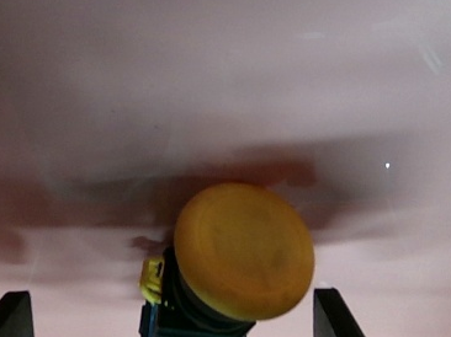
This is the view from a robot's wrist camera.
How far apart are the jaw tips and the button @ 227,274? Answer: 5.1 centimeters
